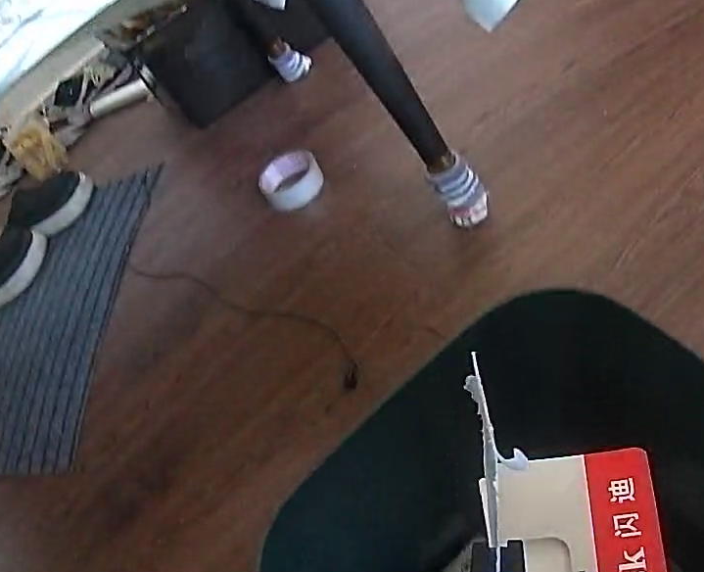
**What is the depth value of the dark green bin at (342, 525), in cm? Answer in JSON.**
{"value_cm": 29.7}

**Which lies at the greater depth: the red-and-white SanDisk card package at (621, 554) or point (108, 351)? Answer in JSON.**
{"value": "point (108, 351)"}

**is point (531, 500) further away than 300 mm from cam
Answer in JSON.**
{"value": false}

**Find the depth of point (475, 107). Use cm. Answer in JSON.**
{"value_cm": 83.1}

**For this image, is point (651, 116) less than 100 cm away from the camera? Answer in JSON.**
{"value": true}

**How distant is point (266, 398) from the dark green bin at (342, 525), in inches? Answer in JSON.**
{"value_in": 14.9}

